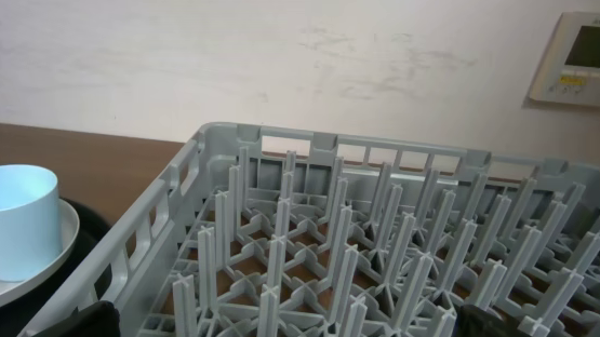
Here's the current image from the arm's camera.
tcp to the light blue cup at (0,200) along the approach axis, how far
0.205 m
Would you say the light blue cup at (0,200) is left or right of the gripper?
left
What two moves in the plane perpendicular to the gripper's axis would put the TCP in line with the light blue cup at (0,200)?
left: 0.255 m / down: 0.064 m
